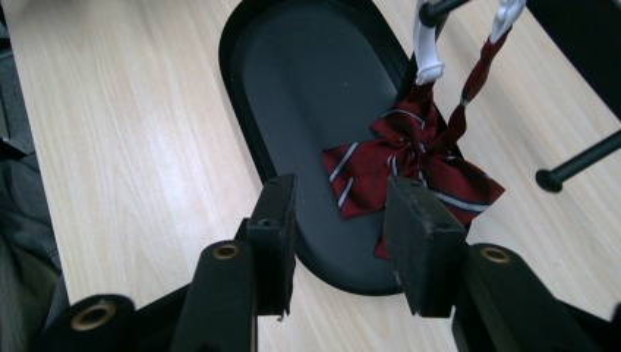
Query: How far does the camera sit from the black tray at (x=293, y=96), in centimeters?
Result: 30.4 centimeters.
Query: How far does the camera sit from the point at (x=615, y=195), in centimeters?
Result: 26.6 centimeters.
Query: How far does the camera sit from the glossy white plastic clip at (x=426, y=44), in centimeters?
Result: 16.4 centimeters.
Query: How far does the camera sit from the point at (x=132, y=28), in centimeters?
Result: 33.8 centimeters.
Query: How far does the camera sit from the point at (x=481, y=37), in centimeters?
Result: 30.6 centimeters.
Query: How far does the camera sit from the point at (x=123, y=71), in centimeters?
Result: 32.6 centimeters.
